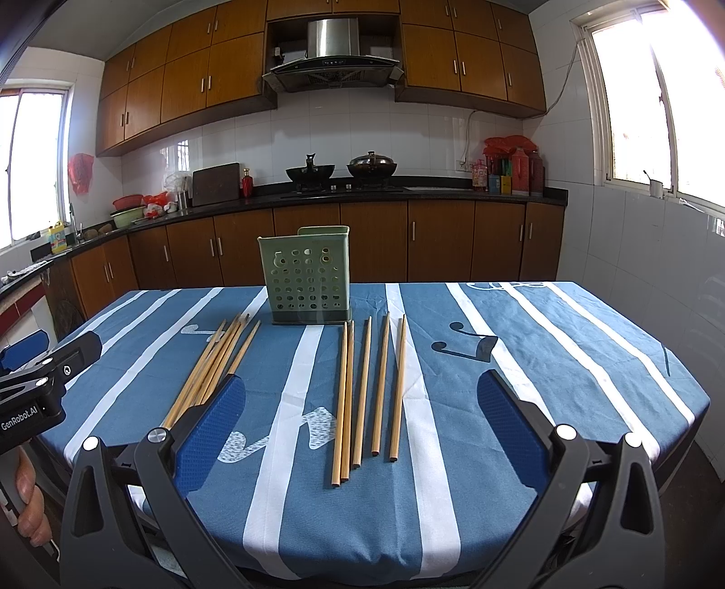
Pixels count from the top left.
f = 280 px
Question: Tell me how far into the scene point (244, 185) sits, measured from the camera. Answer in centimeters. No need to be exact.
Answer: 184 centimetres

Question: i need the depth for the holder at (304, 277)
Answer in centimeters. No need to be exact.
Answer: 41 centimetres

Question: Verify: point (216, 106) has smaller depth from the camera than point (301, 94).
Answer: yep

Question: Please tell me the depth of point (548, 91) as seen from the camera. Answer in centimeters. No need to be exact.
Answer: 133 centimetres

Question: Compute the norm of the vector from point (584, 271) to the holder at (304, 277). Answer in centimeters. No need to be exact.
Answer: 184 centimetres

